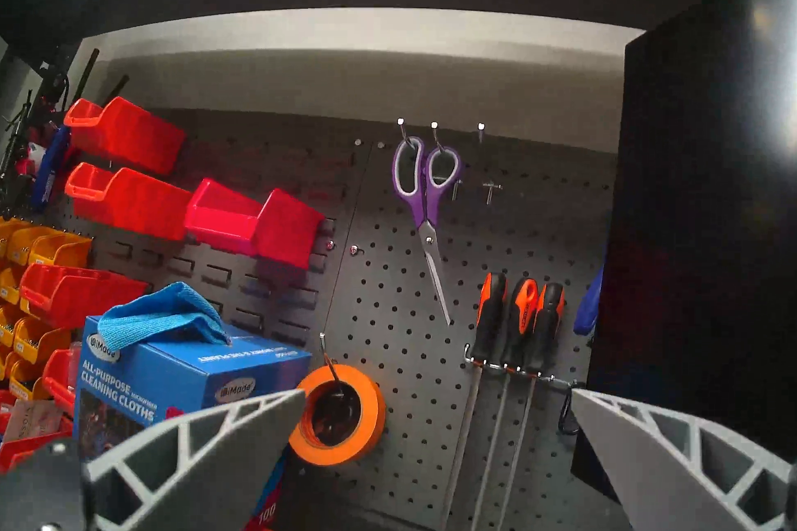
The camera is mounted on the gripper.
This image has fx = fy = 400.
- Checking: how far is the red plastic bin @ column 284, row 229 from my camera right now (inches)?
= 18.2
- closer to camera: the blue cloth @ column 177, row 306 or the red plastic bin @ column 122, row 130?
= blue cloth
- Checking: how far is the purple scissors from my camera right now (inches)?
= 16.8
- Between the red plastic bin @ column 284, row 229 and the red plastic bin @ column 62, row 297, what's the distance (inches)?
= 12.7
